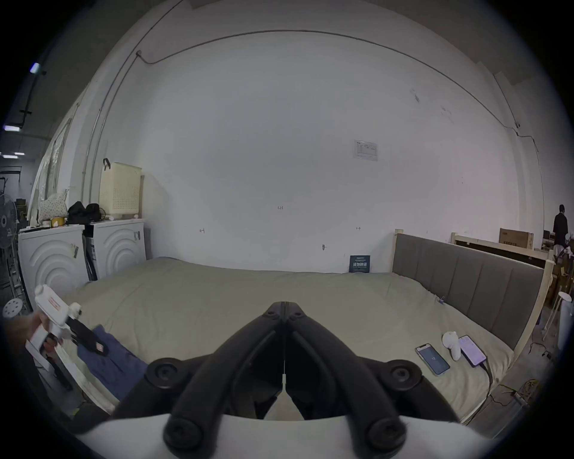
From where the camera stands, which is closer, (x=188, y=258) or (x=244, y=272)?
(x=244, y=272)

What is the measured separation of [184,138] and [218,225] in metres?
0.884

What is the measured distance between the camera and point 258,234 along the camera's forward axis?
1.268 metres

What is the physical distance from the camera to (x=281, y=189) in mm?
1238

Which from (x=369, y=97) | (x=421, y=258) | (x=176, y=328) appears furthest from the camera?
(x=369, y=97)

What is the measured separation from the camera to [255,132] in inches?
47.29

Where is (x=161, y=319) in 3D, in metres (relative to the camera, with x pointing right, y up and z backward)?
(-0.482, -0.346, -0.475)

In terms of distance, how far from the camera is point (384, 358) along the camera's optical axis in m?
0.362

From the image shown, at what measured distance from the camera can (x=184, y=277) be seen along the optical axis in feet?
3.000

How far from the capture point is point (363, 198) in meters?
1.229

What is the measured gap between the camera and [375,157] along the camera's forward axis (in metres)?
1.196

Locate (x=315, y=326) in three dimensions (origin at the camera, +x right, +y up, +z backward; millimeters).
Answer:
(14, -49, -77)

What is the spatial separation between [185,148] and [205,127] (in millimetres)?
256

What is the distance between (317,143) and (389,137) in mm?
684

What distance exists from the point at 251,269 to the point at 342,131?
133.5 cm

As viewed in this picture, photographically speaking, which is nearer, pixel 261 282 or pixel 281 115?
pixel 261 282

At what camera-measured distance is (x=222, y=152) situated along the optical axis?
122.1 centimetres

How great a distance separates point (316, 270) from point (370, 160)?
995 millimetres

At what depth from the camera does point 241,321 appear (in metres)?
0.573

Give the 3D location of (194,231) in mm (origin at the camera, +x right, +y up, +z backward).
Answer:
(-770, -13, -1282)

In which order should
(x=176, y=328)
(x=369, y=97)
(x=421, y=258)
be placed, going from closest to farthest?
1. (x=176, y=328)
2. (x=421, y=258)
3. (x=369, y=97)

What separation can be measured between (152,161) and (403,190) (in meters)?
2.355

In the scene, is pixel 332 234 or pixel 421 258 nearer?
pixel 421 258
